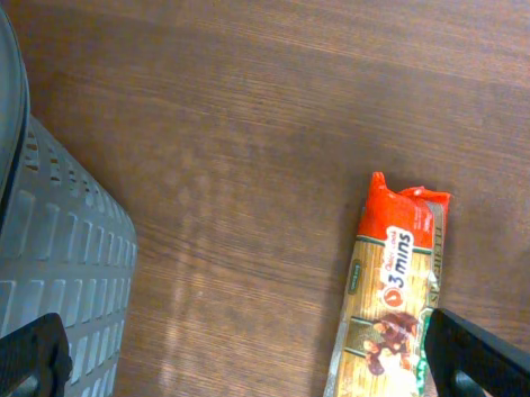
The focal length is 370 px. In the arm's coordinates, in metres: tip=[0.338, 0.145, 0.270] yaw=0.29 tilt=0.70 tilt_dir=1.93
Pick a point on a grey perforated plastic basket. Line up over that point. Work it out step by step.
Grey perforated plastic basket: pixel (14, 249)
Going straight down, the gripper lands at: (263, 303)
Offset right in the image ≈ -0.099 m
Offset up in the image ≈ 0.026 m
Image right, in the arm's axes = (cos(yaw), sin(yaw)) = (cos(0.29), sin(0.29)) = (0.958, 0.286)
Image up, in the arm's axes = (-sin(yaw), cos(yaw)) = (-0.286, 0.958)
Move = offset right × image right + offset up × image up = -0.099 × (0.958, 0.286) + 0.026 × (-0.286, 0.958) = (-0.102, -0.003) m
Goal = tip + move = (0.338, 0.145) + (-0.102, -0.003) = (0.236, 0.142) m
Distance to move = √((-0.102)² + (-0.003)²) = 0.102 m
Lined up before the move (within 0.02 m)? 0.102 ≥ 0.02, so no
